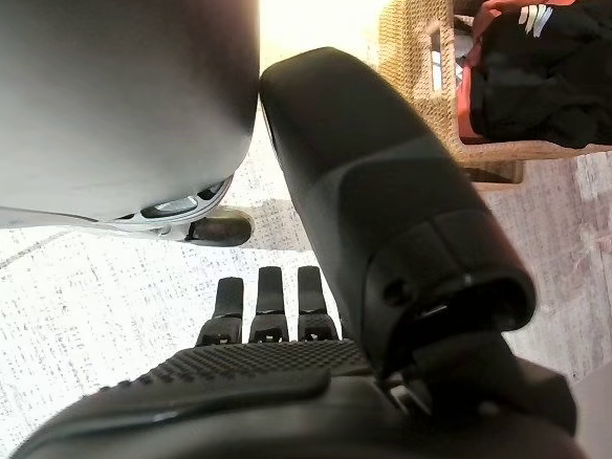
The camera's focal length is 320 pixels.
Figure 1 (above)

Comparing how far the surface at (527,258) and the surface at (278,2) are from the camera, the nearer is the surface at (278,2).
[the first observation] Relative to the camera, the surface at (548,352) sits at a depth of one hundred ten centimetres.
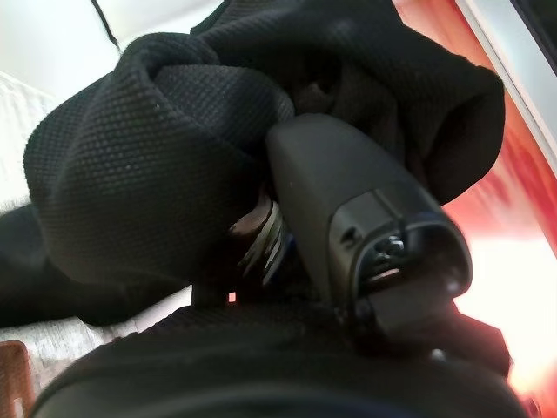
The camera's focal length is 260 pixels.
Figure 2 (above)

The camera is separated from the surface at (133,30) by two hundred eighty-eight centimetres.
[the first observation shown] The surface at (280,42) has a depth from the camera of seventy-six centimetres.
